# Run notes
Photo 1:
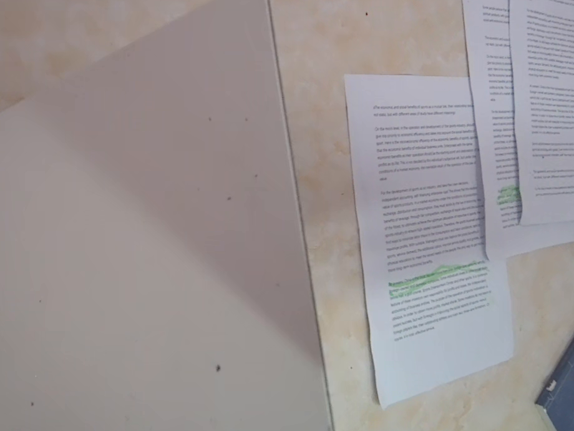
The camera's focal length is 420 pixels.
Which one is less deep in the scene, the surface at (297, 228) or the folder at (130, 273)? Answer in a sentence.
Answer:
Of the surface at (297, 228) and the folder at (130, 273), the shallower in depth is the surface at (297, 228).
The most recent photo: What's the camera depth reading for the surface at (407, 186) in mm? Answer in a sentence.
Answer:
The surface at (407, 186) appears at a camera distance of 440 mm.
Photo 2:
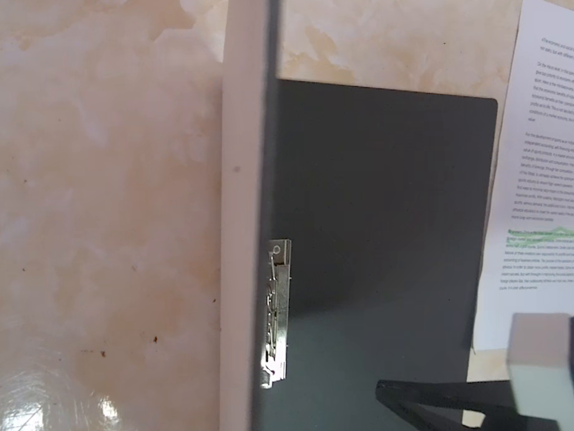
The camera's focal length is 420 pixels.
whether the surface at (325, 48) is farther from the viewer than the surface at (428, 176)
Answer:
no
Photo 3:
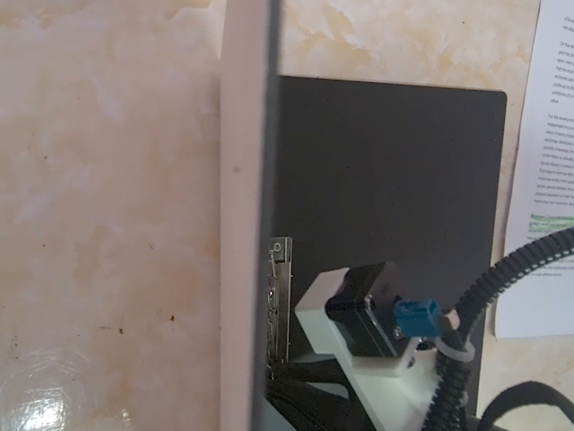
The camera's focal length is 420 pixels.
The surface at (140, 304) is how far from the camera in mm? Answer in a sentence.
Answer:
The camera sees the surface at (140, 304) at a depth of 261 mm.
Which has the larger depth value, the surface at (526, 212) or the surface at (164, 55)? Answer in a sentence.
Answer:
Between the surface at (526, 212) and the surface at (164, 55), the more distant from the lens is the surface at (526, 212).
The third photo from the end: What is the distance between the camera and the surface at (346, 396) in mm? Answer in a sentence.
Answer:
The camera sees the surface at (346, 396) at a depth of 392 mm.
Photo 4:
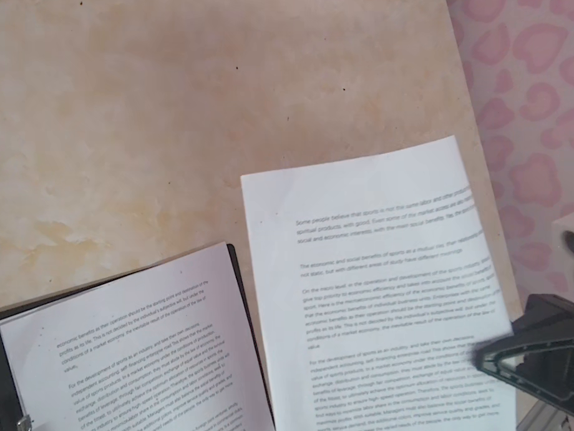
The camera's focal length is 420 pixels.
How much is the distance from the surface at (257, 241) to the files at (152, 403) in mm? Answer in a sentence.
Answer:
In the real scene, the surface at (257, 241) and the files at (152, 403) are separated by 166 mm, point to point.
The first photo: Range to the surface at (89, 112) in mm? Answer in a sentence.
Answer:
The range from the camera to the surface at (89, 112) is 139 mm.
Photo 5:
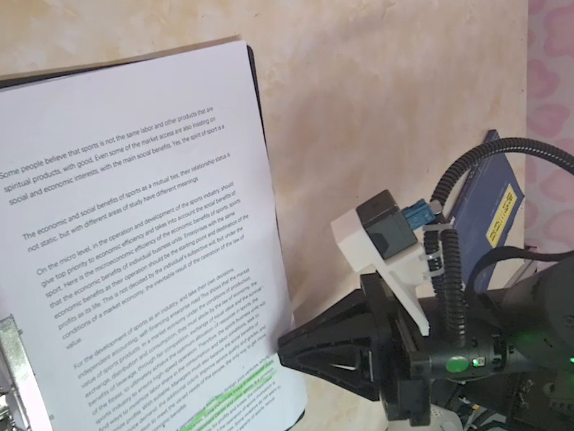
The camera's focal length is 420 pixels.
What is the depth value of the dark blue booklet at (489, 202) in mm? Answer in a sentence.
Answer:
The dark blue booklet at (489, 202) sits 622 mm from the camera.
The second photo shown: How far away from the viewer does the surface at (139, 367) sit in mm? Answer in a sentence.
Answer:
Looking through the camera, the surface at (139, 367) is about 265 mm away.
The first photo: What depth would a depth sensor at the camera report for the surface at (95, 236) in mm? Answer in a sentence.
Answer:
The camera sees the surface at (95, 236) at a depth of 146 mm.
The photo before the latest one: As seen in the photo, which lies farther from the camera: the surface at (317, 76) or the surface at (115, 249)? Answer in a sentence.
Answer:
When the surface at (317, 76) and the surface at (115, 249) are compared by camera distance, the farther is the surface at (317, 76).
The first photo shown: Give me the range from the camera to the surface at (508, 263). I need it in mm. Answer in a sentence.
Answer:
The camera sees the surface at (508, 263) at a depth of 522 mm.
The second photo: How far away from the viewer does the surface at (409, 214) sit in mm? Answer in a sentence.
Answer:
Relative to the camera, the surface at (409, 214) sits at a depth of 358 mm.
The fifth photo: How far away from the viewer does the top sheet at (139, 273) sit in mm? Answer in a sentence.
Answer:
The top sheet at (139, 273) appears at a camera distance of 255 mm.
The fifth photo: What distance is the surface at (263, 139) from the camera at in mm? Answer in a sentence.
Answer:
The camera is separated from the surface at (263, 139) by 319 mm.
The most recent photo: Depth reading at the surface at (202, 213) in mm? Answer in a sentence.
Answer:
Judging by eye, the surface at (202, 213) is 284 mm from the camera.
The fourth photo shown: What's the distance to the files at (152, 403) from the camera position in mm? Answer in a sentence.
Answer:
From the lens, the files at (152, 403) are about 350 mm away.
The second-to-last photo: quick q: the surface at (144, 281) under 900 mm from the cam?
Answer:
yes
